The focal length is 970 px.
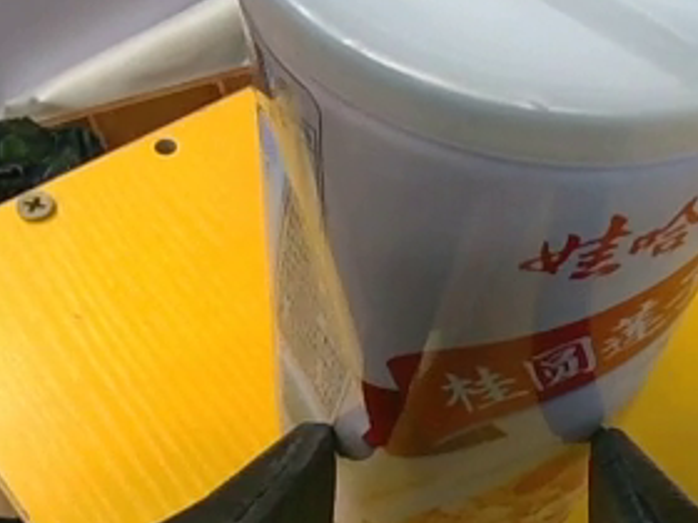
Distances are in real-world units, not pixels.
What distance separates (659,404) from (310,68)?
140 mm

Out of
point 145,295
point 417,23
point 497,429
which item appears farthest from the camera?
point 145,295

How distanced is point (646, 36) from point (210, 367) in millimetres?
139

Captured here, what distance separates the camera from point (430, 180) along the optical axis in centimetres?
8.8

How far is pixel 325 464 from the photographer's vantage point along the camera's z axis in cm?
14.1

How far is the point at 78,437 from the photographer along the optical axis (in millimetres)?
194

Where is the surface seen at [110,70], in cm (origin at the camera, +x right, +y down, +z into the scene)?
(-15.9, -12.9, 70.4)

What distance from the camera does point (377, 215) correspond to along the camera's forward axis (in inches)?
3.80

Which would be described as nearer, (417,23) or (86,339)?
(417,23)

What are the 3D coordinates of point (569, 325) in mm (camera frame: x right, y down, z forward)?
(24, 7, 105)

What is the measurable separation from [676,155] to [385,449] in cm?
7.0

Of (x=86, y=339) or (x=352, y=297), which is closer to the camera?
(x=352, y=297)

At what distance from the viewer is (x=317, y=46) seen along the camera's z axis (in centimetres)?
8.4

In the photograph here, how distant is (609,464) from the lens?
0.120 m

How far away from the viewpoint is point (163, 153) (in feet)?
0.784

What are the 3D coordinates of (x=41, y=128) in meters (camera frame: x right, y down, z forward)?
(-0.182, -0.079, 0.623)

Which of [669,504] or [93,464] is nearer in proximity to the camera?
[669,504]

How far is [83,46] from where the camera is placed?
711mm

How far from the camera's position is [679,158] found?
84 millimetres

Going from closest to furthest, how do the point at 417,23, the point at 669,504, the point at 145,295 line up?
the point at 417,23 → the point at 669,504 → the point at 145,295

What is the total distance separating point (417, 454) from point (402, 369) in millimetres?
22

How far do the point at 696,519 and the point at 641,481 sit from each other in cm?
1.3

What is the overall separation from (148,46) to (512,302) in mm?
646
